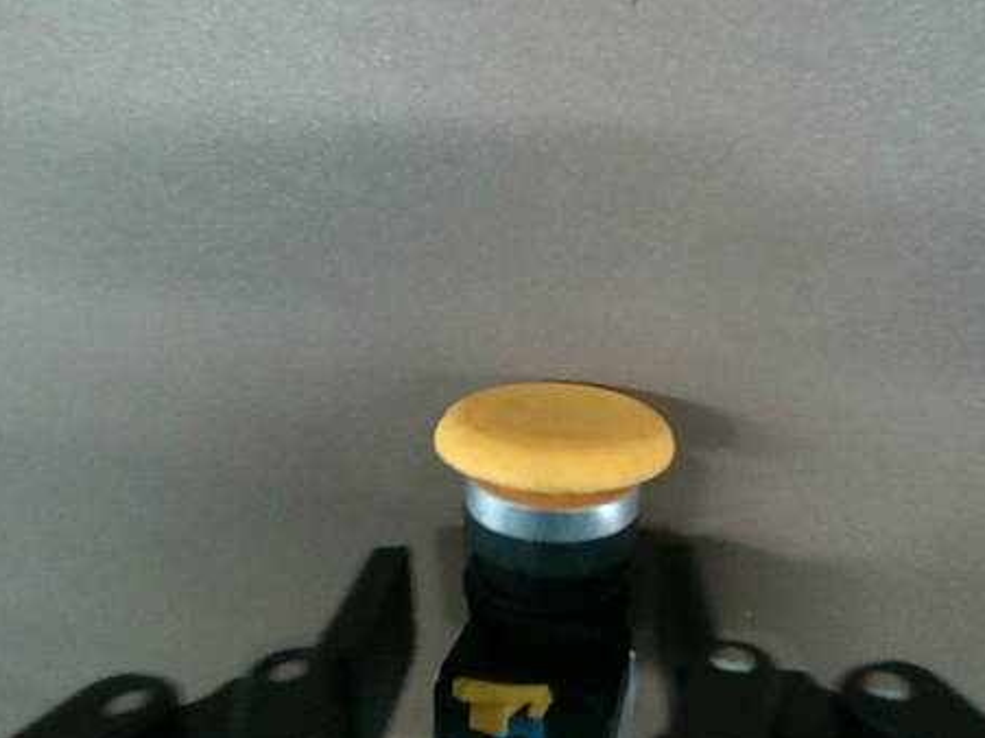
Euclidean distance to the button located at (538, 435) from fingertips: 0.05 m
